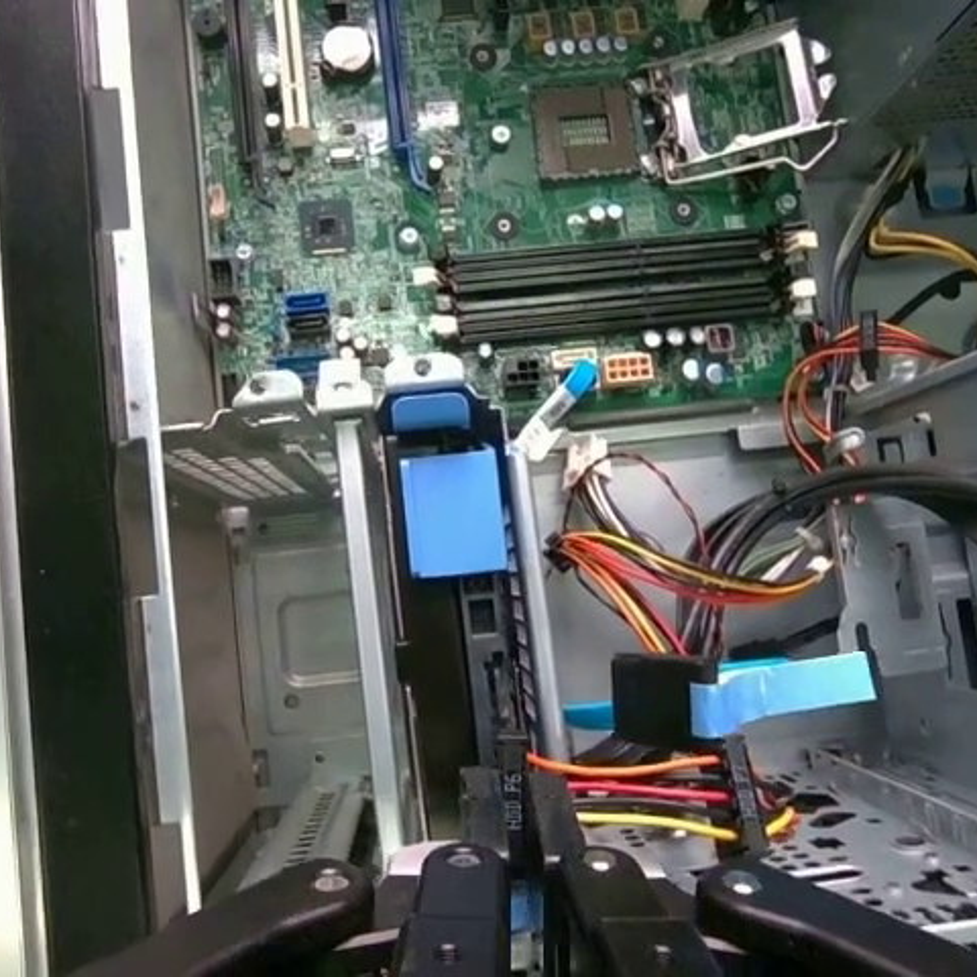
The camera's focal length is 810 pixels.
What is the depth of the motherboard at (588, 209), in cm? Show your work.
Real size ≈ 24.5 cm
Opposite edges: (206, 209), (798, 209)
Size in the image = 798 - 206 = 592 px
Depth = focal length · real size / size in the image = 810 · 24.5 / 592 = 33.5 cm
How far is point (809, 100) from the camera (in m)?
0.317
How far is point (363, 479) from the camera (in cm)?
18.0
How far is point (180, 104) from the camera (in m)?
0.313
